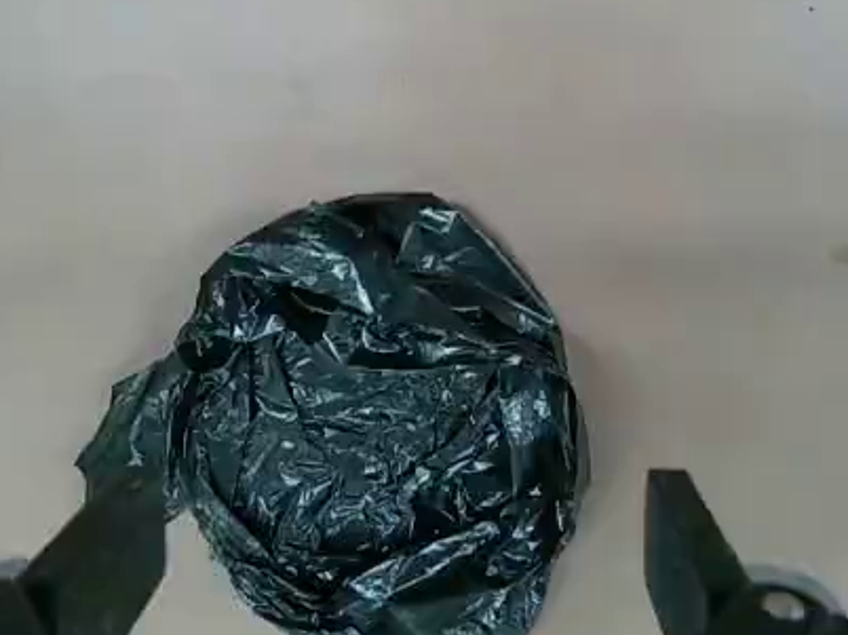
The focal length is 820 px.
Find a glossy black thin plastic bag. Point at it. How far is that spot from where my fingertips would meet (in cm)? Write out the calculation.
Where the fingertips would meet: pixel (409, 482), depth ≈ 15.6 cm
Glossy black thin plastic bag: pixel (357, 414), depth ≈ 63.4 cm
Ahead = object depth − fingertip depth = 63.4 − 15.6 = 47.8 cm
Right of the fingertips ≈ -6.6 cm
Down from the fingertips ≈ 10.3 cm
Straight-line distance = √(ahead² + right² + down²) = √(47.8² + (-6.6)² + 10.3²) = 49.3 cm
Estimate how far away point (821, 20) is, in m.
0.59
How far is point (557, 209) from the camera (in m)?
0.62
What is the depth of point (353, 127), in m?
0.61
